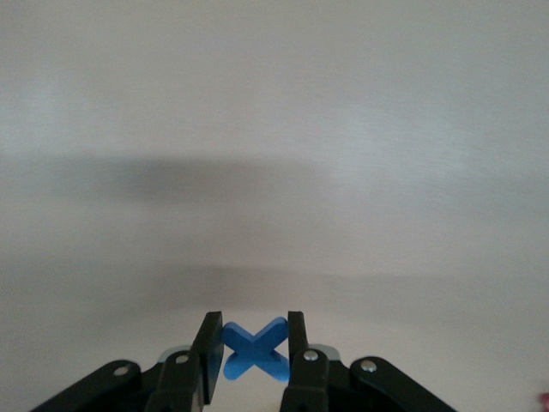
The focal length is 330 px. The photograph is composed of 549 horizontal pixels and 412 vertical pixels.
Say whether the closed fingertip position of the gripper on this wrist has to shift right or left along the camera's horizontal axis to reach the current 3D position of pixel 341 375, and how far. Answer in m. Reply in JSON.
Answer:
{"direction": "right", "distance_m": 0.033}

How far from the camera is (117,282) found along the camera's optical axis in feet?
0.79

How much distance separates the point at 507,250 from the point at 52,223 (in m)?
0.33

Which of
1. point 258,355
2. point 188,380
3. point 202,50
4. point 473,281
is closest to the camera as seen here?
point 188,380

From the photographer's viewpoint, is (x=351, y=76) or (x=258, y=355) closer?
(x=258, y=355)

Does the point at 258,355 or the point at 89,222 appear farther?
the point at 89,222

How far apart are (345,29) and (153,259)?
20.8 centimetres

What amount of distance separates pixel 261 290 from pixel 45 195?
0.17 metres

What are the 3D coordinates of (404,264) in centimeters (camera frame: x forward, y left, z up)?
(24.1, -9.3, -4.2)

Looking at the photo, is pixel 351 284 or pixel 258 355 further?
pixel 351 284

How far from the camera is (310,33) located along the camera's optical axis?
22.1 centimetres

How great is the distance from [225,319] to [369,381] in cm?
16.2

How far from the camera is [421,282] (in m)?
0.24

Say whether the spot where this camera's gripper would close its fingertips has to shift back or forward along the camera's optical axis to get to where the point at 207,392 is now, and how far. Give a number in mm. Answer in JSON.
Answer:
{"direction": "back", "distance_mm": 39}

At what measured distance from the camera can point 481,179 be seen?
9.18 inches

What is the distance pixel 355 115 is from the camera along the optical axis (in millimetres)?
227

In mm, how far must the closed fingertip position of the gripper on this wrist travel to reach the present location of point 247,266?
79

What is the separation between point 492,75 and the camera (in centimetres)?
22.4

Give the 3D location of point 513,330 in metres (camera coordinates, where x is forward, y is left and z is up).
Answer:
(0.247, -0.178, -0.092)

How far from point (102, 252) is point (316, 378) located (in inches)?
7.74

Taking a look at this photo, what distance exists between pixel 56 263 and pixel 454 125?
0.986 feet

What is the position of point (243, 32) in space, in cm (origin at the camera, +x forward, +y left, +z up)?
(22.1, 2.2, 11.7)

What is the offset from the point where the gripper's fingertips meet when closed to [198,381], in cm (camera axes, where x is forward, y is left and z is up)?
(-5.6, 1.5, 0.3)

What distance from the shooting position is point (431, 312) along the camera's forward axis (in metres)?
0.24

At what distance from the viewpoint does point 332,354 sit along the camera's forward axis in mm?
152

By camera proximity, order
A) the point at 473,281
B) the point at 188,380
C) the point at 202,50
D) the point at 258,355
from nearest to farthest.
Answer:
the point at 188,380, the point at 258,355, the point at 202,50, the point at 473,281

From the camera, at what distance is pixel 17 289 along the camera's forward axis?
0.796 ft
